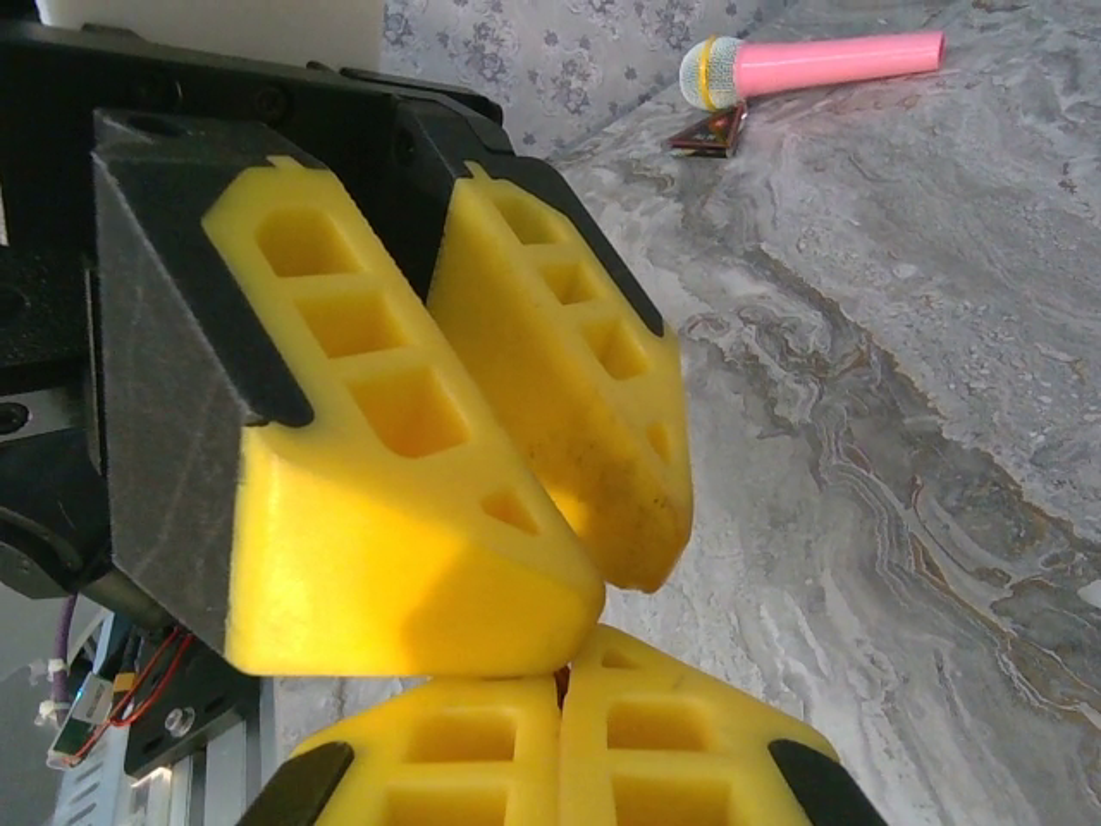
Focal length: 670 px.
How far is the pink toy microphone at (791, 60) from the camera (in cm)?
43.4
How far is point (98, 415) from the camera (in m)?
0.101
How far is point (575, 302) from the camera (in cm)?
10.4
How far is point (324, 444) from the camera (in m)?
0.061
